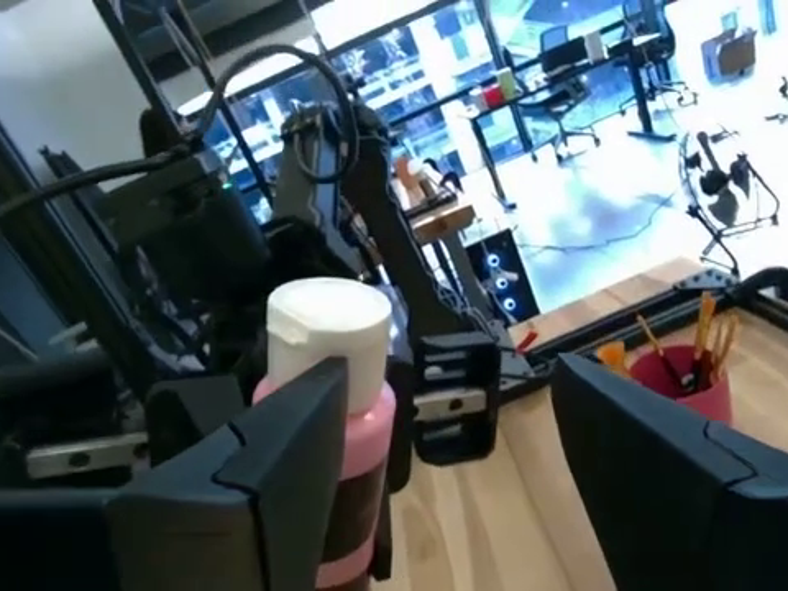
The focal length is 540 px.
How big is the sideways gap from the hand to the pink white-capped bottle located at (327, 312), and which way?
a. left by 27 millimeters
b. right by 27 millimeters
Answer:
a
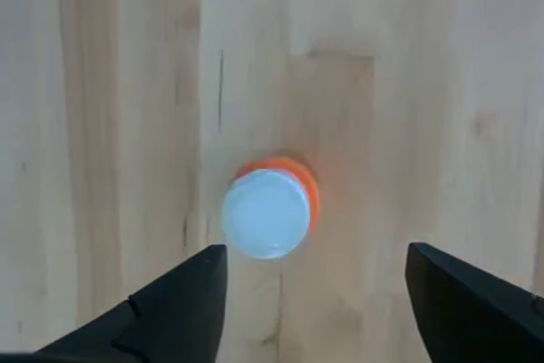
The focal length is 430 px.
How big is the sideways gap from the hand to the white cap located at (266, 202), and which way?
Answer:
Left by 16 millimeters.
